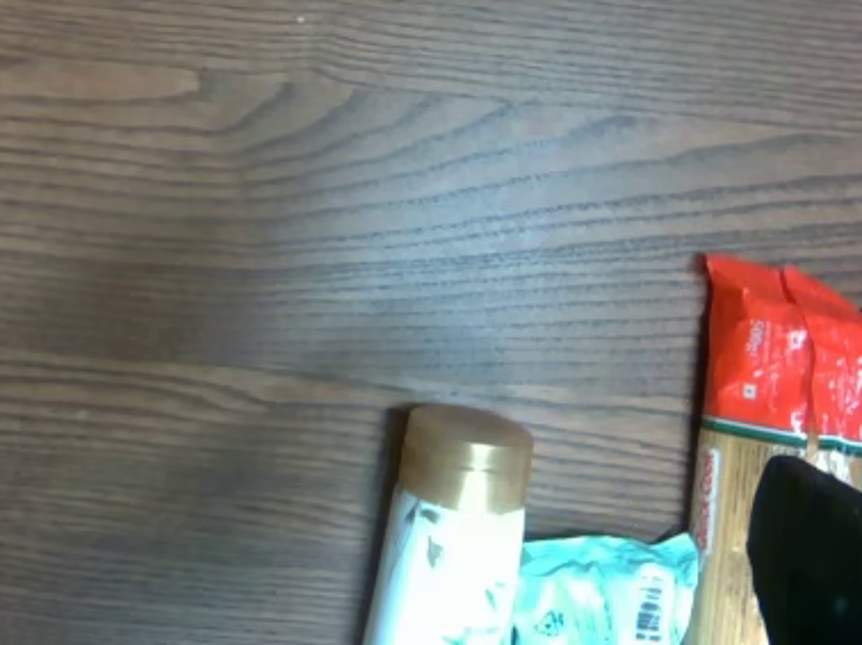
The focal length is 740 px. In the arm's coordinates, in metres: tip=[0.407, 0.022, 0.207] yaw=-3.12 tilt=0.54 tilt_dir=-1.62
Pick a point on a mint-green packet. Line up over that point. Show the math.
Mint-green packet: at (605, 586)
Spot straight below the gripper: (325, 360)
Offset right in the image ≈ 0.108 m
Offset up in the image ≈ -0.083 m
Image right, in the arm's axes = (cos(yaw), sin(yaw)) = (cos(-3.12), sin(-3.12)) = (-1.000, -0.022)
Image up, in the arm's axes = (-sin(yaw), cos(yaw)) = (0.022, -1.000)
Move = offset right × image right + offset up × image up = 0.108 × (-1.000, -0.022) + (-0.083) × (0.022, -1.000) = (-0.110, 0.081) m
New position = tip + move = (0.407, 0.022) + (-0.110, 0.081) = (0.297, 0.103) m
Distance to move = √((-0.110)² + 0.081²) = 0.137 m
Lined up to begin with (within 0.02 m)? 0.137 ≥ 0.02, so no
